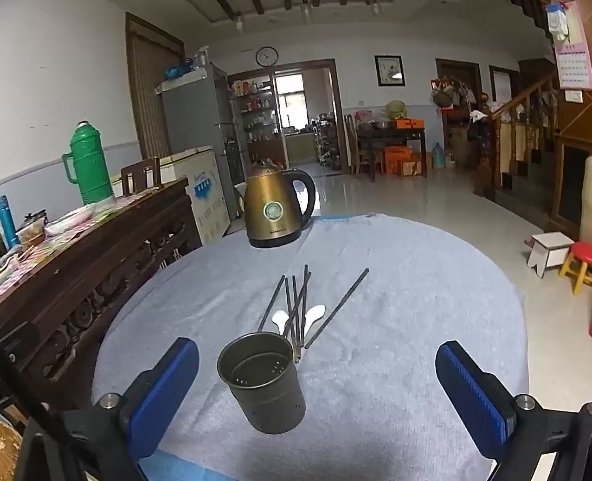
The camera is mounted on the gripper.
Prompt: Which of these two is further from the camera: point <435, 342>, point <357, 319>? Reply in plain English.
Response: Point <357, 319> is deeper.

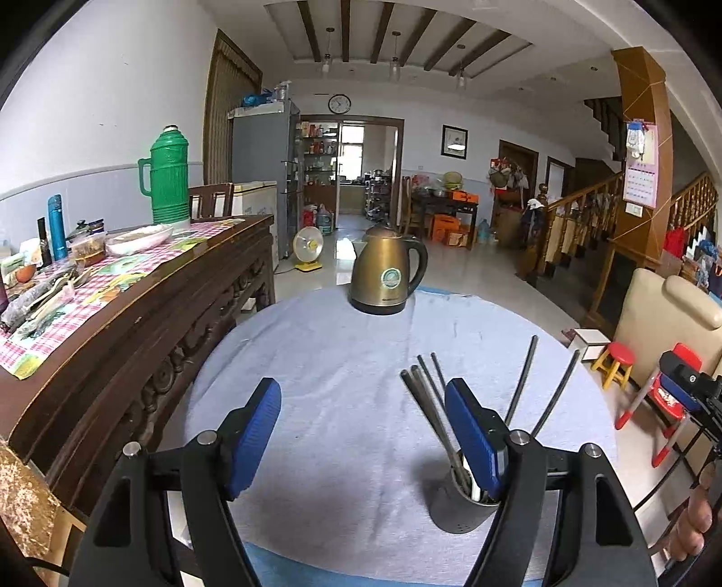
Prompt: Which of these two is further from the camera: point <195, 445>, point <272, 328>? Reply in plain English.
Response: Point <272, 328> is deeper.

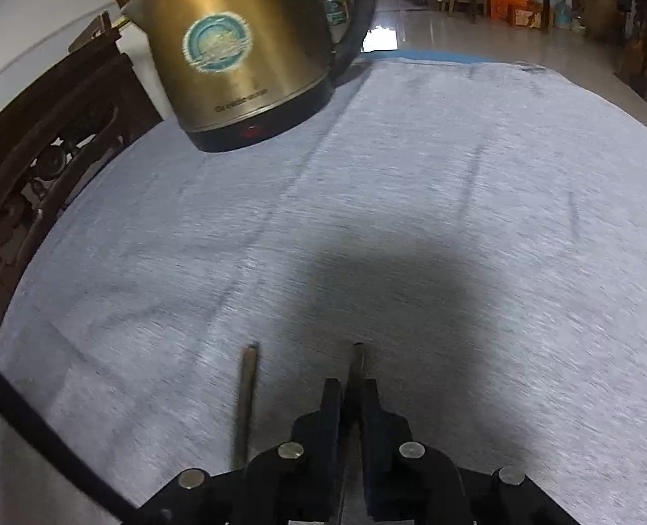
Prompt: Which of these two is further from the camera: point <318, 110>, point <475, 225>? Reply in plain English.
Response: Point <318, 110> is deeper.

